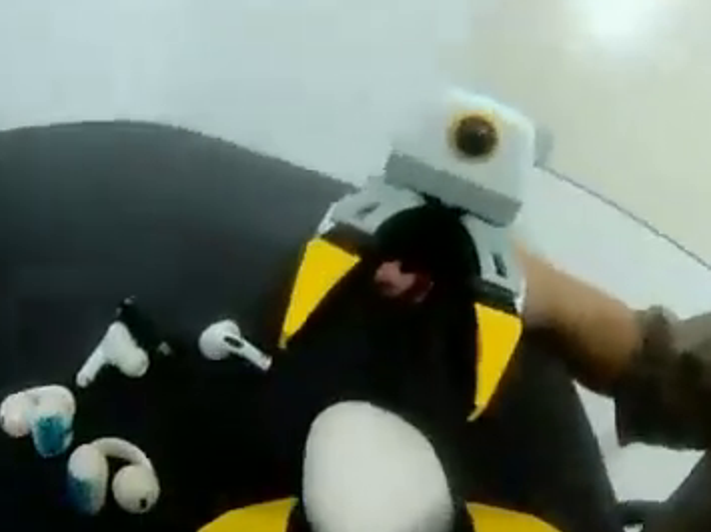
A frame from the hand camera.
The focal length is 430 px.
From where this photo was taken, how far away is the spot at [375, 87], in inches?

25.7 in.

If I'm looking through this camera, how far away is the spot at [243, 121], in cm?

71.5 cm.

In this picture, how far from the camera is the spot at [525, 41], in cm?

57.1 cm.

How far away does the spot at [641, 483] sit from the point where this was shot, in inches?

28.7 in.

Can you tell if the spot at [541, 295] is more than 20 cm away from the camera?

Yep.

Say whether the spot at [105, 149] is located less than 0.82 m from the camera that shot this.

Yep.

